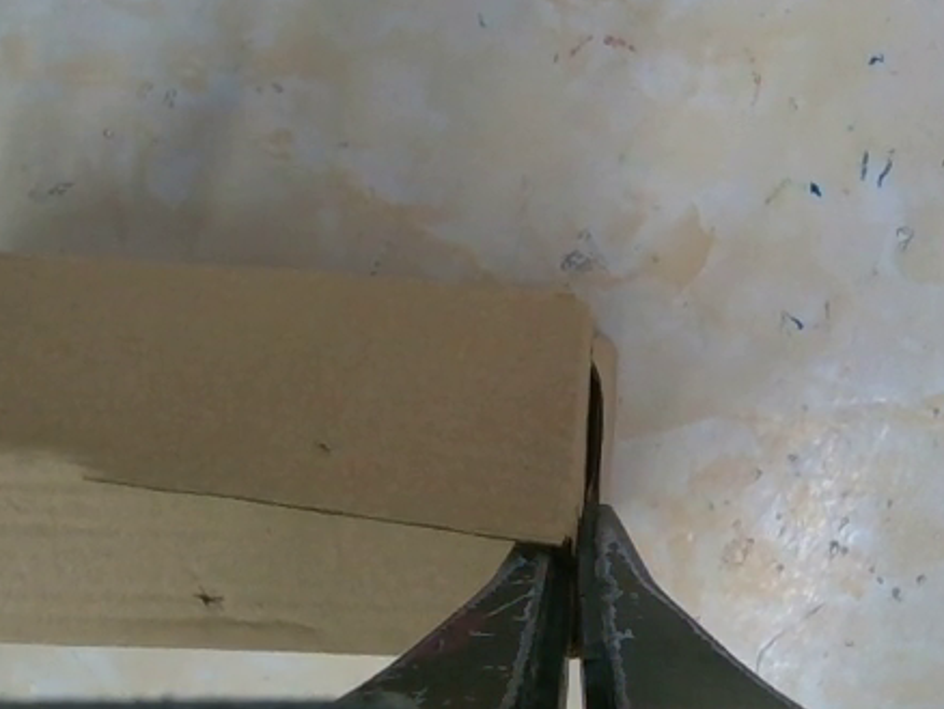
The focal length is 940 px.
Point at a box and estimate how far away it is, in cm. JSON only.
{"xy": [33, 449], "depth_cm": 13.9}
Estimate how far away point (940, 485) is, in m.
0.246
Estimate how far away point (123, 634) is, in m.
0.157
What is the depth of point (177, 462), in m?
0.136
